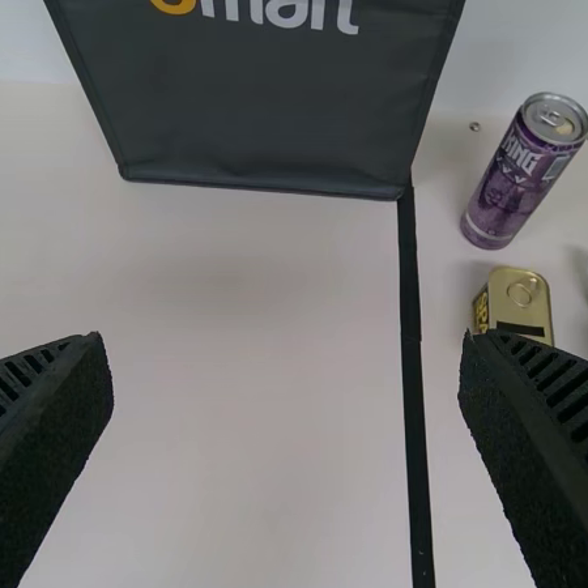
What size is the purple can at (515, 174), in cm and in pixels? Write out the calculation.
Real span ≈ 15.3 cm
Opposite edges: (469, 239), (570, 99)
Span in the image = √((570 - 469)² + (239 - 99)²) = 173 px
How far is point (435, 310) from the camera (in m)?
0.49
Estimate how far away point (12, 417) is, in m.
0.08
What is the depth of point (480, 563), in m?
0.40
